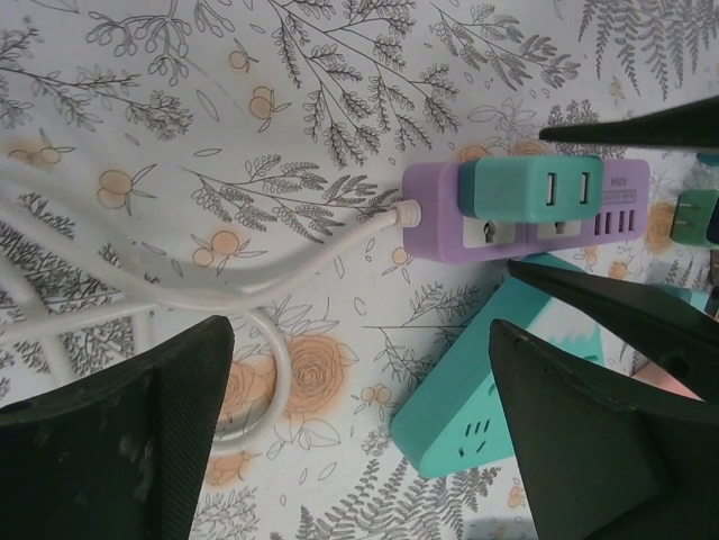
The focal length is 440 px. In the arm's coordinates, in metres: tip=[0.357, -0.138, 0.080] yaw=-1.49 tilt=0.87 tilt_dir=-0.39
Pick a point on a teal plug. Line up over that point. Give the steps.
Teal plug: at (518, 188)
Where the gripper would land: (291, 294)
Gap right in the picture ~ 0.067 m
Gap up in the picture ~ 0.047 m
Picture right, in the arm's axes = (cos(yaw), sin(yaw)) = (cos(-1.49), sin(-1.49)) = (0.081, -0.997)
Picture up, in the arm's axes = (-sin(yaw), cos(yaw)) = (0.997, 0.081)
Move = gap right * picture right + gap up * picture up = 0.067 * (0.081, -0.997) + 0.047 * (0.997, 0.081) = (0.052, -0.063) m
Goal = tip + move = (0.357, -0.138) + (0.052, -0.063) = (0.409, -0.201) m
Length of the move = sqrt(0.052**2 + (-0.063)**2) = 0.082 m
Lined up to begin with (within 0.02 m)? 0.082 >= 0.02, so no
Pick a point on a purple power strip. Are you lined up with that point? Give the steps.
Purple power strip: at (447, 236)
Where the gripper would land: (291, 294)
Gap right in the picture ~ 0.065 m
Gap up in the picture ~ 0.027 m
Picture right, in the arm's axes = (cos(yaw), sin(yaw)) = (cos(-1.49), sin(-1.49)) = (0.081, -0.997)
Picture up, in the arm's axes = (-sin(yaw), cos(yaw)) = (0.997, 0.081)
Move = gap right * picture right + gap up * picture up = 0.065 * (0.081, -0.997) + 0.027 * (0.997, 0.081) = (0.032, -0.063) m
Goal = tip + move = (0.357, -0.138) + (0.032, -0.063) = (0.389, -0.201) m
Length of the move = sqrt(0.032**2 + (-0.063)**2) = 0.071 m
Lined up (within 0.02 m)? 0.071 >= 0.02, so no
